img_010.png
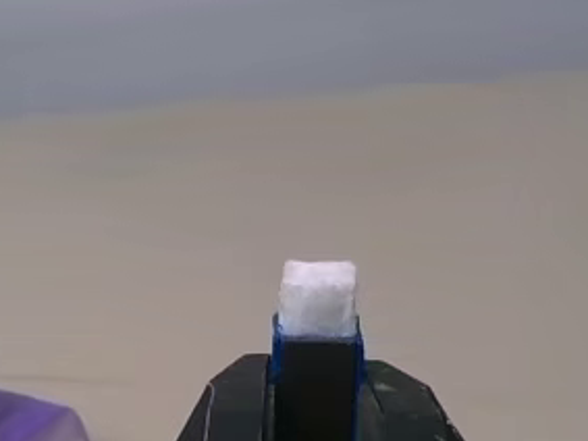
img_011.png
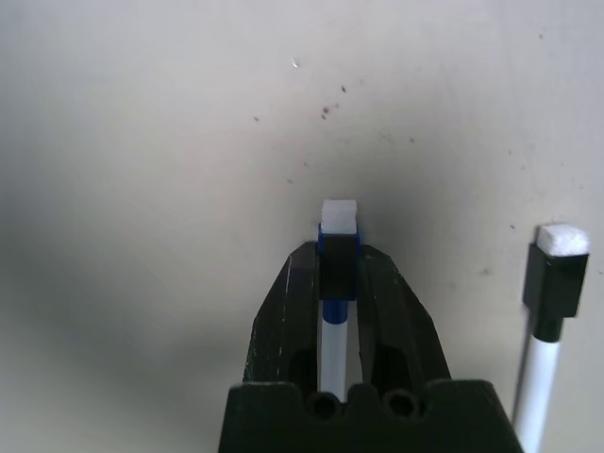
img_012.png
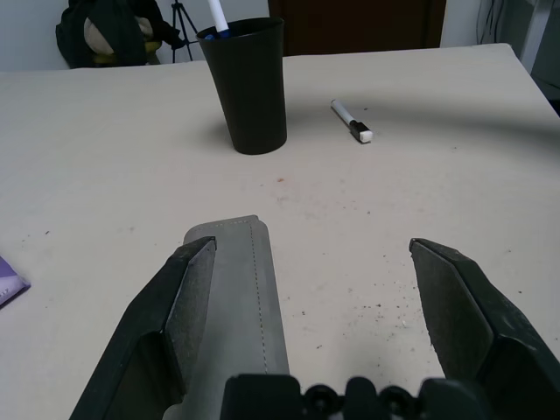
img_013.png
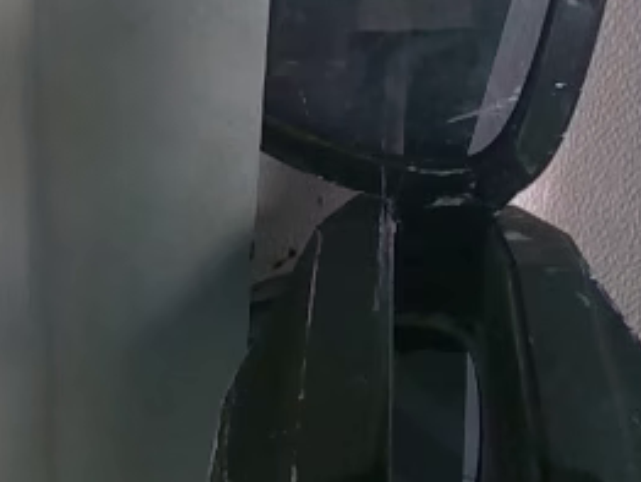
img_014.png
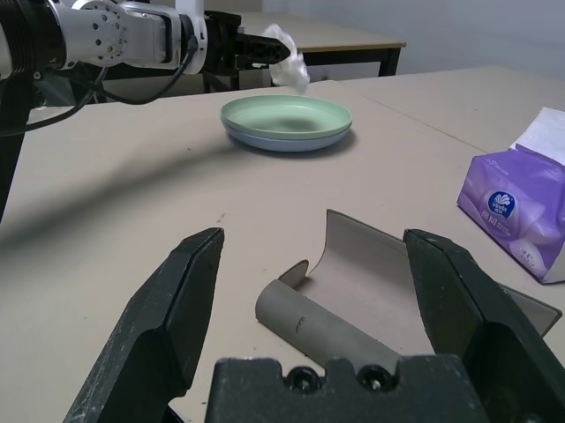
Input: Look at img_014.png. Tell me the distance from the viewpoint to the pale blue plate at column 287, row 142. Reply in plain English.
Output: From where the picture was taken, the pale blue plate at column 287, row 142 is about 0.43 meters away.
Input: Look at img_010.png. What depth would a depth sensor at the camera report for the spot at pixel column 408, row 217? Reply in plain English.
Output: As far as I can tell, the spot at pixel column 408, row 217 is 0.68 meters from the camera.
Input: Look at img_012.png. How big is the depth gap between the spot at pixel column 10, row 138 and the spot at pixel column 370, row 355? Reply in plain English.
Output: The depth gap between the spot at pixel column 370, row 355 and the farther spot at pixel column 10, row 138 is 0.33 meters.
